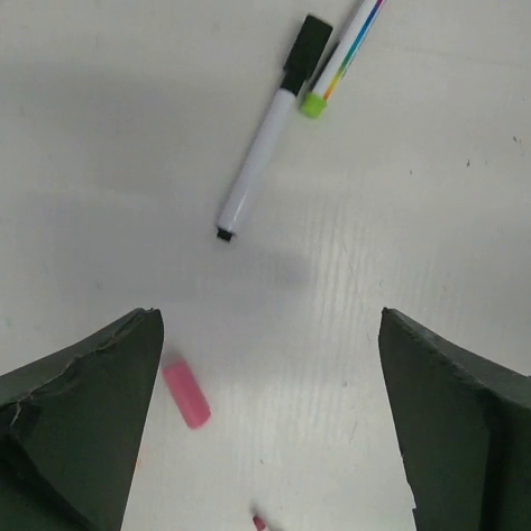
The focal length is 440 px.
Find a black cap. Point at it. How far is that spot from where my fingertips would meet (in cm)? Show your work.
Where the fingertips would meet: pixel (268, 319), depth ≈ 14.9 cm
Black cap: pixel (313, 36), depth ≈ 18.8 cm
Forward = object depth − fingertip depth = 18.8 − 14.9 = 3.9 cm
Right of the fingertips ≈ 2.0 cm
Down from the fingertips ≈ -11.7 cm
Total distance = √(forward² + right² + down²) = √(3.9² + 2.0² + (-11.7)²) = 12.5 cm
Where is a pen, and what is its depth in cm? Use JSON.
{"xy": [340, 60], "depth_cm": 19.1}
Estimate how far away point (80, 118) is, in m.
0.192
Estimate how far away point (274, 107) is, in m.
0.194
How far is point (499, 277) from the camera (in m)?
0.223
